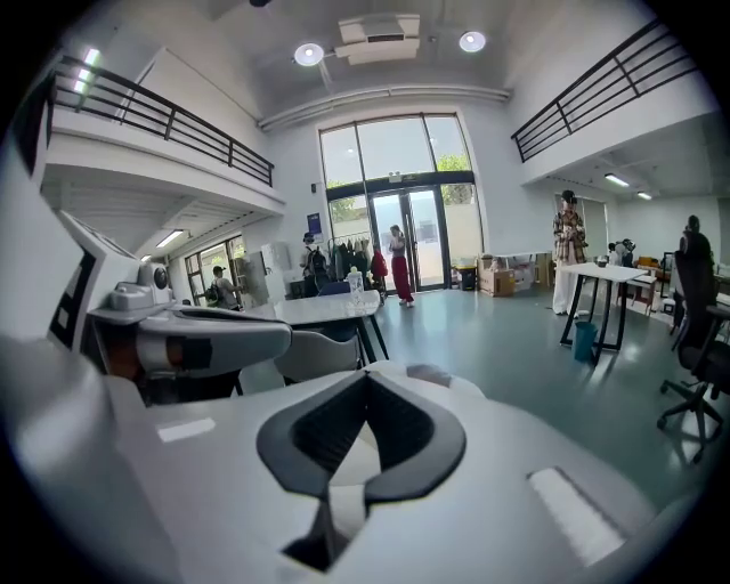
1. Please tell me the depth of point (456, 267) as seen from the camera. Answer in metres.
3.36
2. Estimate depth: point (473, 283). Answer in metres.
3.26
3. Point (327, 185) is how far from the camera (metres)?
3.45
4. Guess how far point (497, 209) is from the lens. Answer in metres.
2.90
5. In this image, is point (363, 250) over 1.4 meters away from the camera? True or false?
true
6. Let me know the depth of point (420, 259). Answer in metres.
3.62
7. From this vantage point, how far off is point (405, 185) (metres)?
3.27
